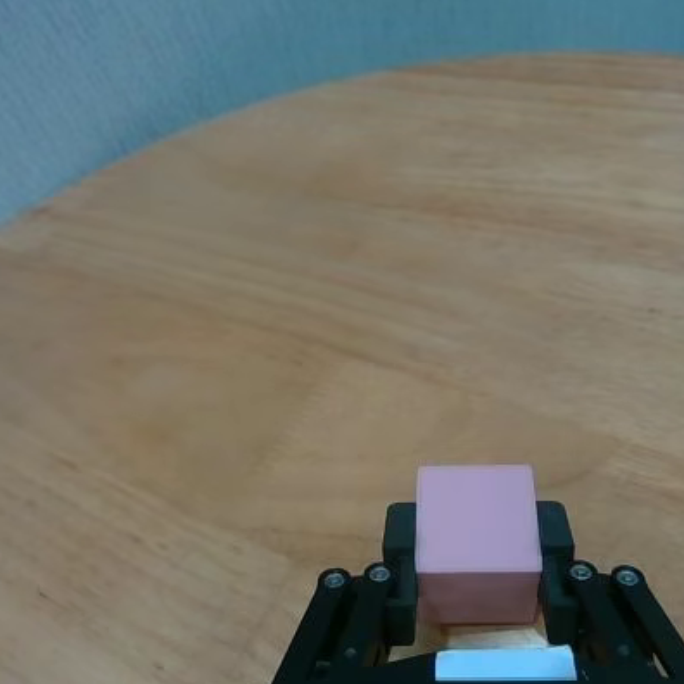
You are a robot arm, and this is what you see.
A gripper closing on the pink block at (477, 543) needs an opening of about 2.9 cm.
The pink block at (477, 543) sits 16.3 cm from the camera.
